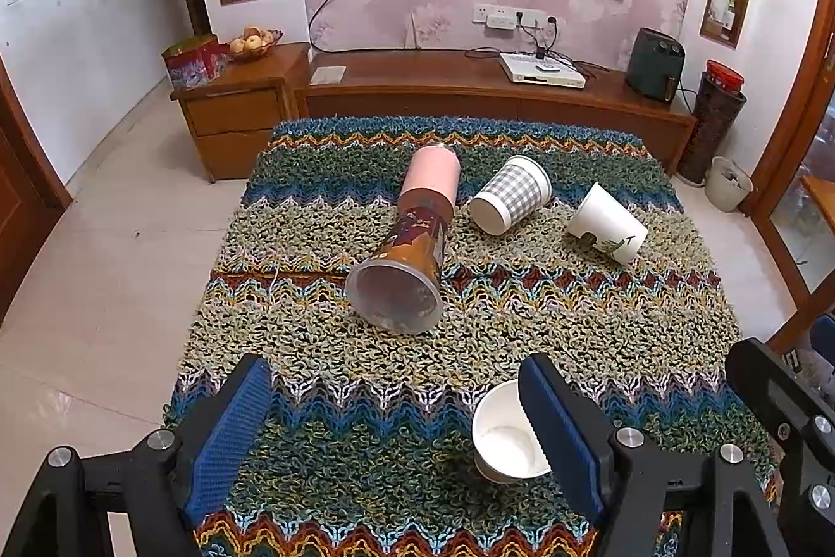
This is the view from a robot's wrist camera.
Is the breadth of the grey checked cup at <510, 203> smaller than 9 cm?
Yes.
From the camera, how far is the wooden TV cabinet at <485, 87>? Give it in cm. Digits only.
134
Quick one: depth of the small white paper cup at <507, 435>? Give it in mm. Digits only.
300
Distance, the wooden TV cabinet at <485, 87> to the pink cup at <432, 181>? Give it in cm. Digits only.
111
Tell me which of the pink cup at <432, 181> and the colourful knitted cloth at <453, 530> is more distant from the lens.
pink cup
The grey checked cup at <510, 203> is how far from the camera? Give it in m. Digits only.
0.42
